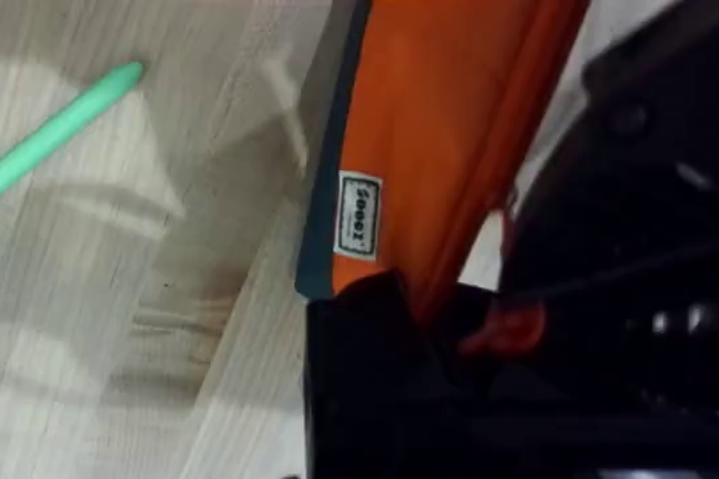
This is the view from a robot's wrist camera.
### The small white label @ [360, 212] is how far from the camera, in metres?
0.195 metres.

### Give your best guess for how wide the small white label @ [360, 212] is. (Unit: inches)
0.7 inches.

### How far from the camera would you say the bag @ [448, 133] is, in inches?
6.6 inches.

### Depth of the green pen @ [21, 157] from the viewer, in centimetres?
19.6 centimetres.

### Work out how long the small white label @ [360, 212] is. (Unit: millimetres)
35 millimetres.

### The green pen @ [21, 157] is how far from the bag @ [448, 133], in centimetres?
16.6 centimetres.

